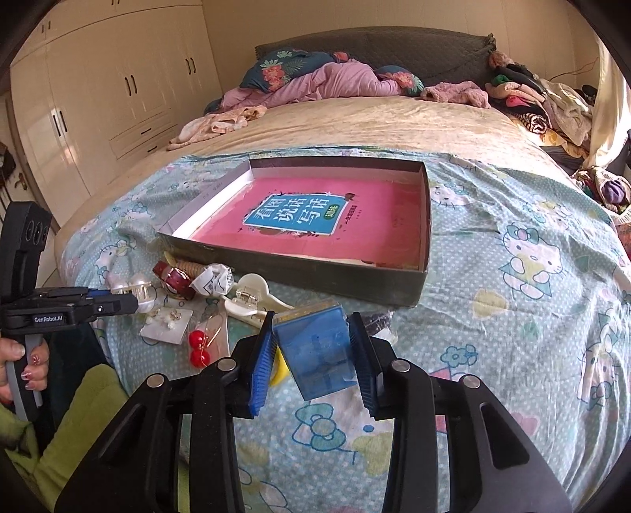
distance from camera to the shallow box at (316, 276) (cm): 20
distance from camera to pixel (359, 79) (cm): 115
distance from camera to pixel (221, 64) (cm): 202
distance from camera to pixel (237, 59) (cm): 193
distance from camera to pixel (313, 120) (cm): 77
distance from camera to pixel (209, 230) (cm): 31
